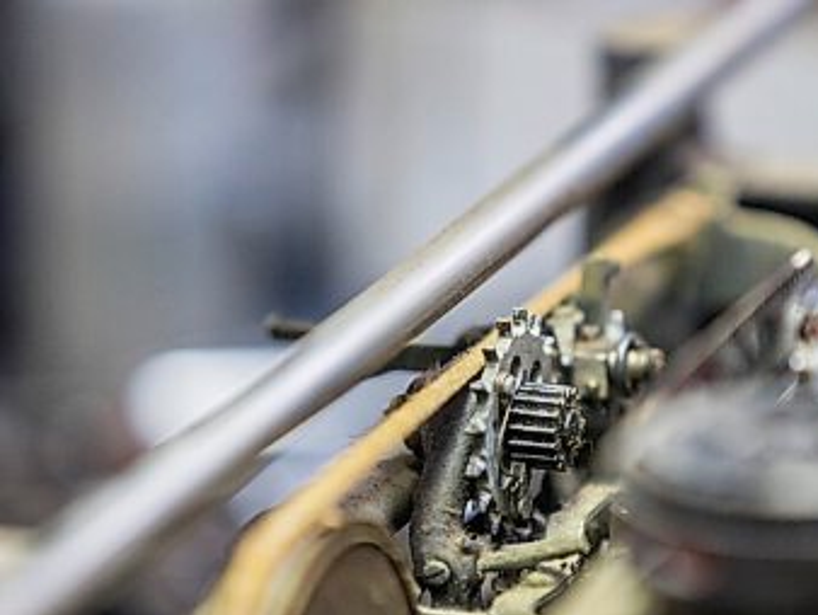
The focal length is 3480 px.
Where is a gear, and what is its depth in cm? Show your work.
Position in the image: (490, 417)
Edges: (492, 533), (519, 308)
Span in pixels = √((519 - 492)² + (533 - 308)²) = 227 px
True span ≈ 2.5 cm
Depth = focal length · true span / span in pixels = 3480 · 2.5 / 227 = 38.3 cm
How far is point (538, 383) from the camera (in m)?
0.39
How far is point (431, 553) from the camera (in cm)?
37.8
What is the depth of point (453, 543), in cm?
37.9
